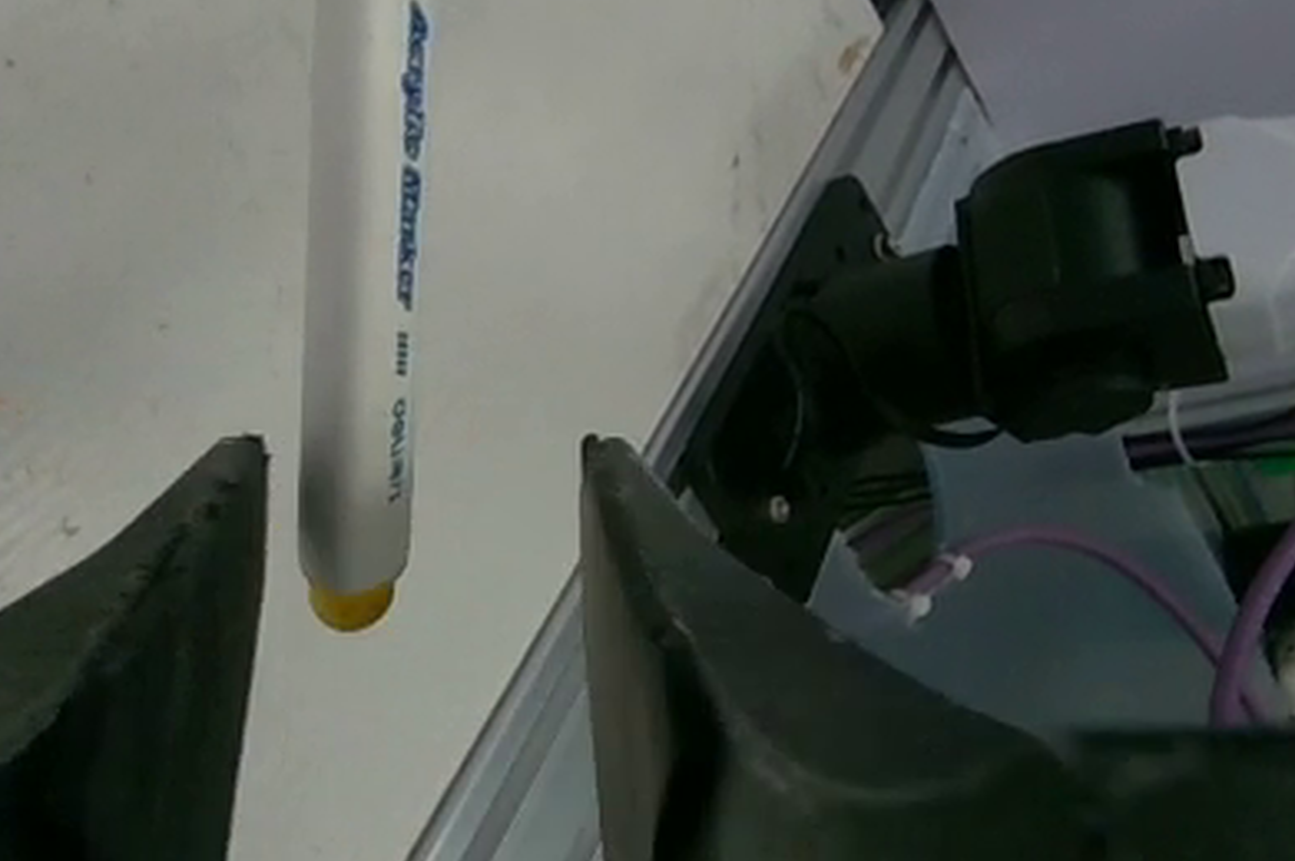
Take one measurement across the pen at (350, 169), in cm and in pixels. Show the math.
Actual span ≈ 1.2 cm
Edges: (308, 168), (421, 173)
Apparent span = √((421 - 308)² + (173 - 168)²) = 113 px
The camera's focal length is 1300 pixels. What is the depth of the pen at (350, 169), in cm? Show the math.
Distance = focal length · actual span / apparent span = 1300 · 1.2 / 113 = 13.8 cm
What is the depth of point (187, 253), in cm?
30.5
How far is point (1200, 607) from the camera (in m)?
0.77
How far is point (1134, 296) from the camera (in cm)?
38.2
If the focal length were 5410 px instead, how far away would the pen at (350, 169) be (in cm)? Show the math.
Distance = focal length · actual span / apparent span = 5410 · 1.2 / 113 = 57.5 cm
